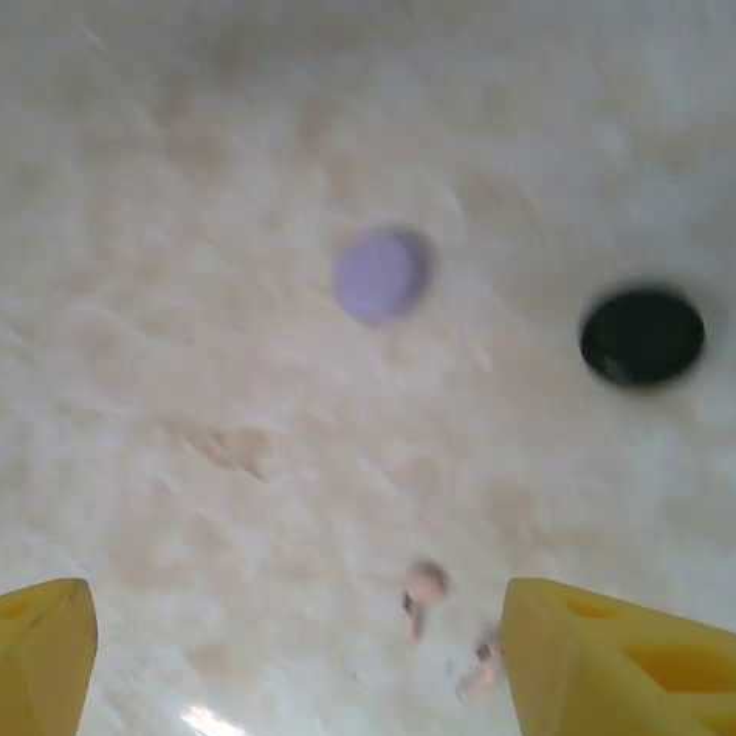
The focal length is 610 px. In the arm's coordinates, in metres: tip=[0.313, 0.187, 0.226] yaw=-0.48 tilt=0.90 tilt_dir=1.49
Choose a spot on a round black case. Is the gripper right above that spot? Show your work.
Round black case: pixel (642, 337)
Going straight down, the gripper lands at: (502, 602)
Offset right in the picture ≈ 0.073 m
Offset up in the picture ≈ 0.108 m
Picture right, in the arm's axes = (cos(yaw), sin(yaw)) = (cos(-0.48), sin(-0.48)) = (0.887, -0.462)
Picture up, in the arm's axes = (-sin(yaw), cos(yaw)) = (0.462, 0.887)
Move = offset right × picture right + offset up × picture up = 0.073 × (0.887, -0.462) + 0.108 × (0.462, 0.887) = (0.115, 0.062) m
Target = tip + move = (0.313, 0.187) + (0.115, 0.062) = (0.428, 0.249) m
Length of the move = √(0.115² + 0.062²) = 0.131 m
Lined up (within 0.02 m)? 0.131 ≥ 0.02, so no
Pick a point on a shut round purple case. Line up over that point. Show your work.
Shut round purple case: pixel (381, 276)
Going straight down, the gripper lands at: (502, 602)
Offset right in the picture ≈ -0.040 m
Offset up in the picture ≈ 0.164 m
Picture right, in the arm's axes = (cos(yaw), sin(yaw)) = (cos(-0.48), sin(-0.48)) = (0.887, -0.462)
Picture up, in the arm's axes = (-sin(yaw), cos(yaw)) = (0.462, 0.887)
Move = offset right × picture right + offset up × picture up = -0.040 × (0.887, -0.462) + 0.164 × (0.462, 0.887) = (0.040, 0.164) m
Target = tip + move = (0.313, 0.187) + (0.040, 0.164) = (0.353, 0.351) m
Length of the move = √(0.040² + 0.164²) = 0.169 m
Lined up already (within 0.02 m)? 0.169 ≥ 0.02, so no
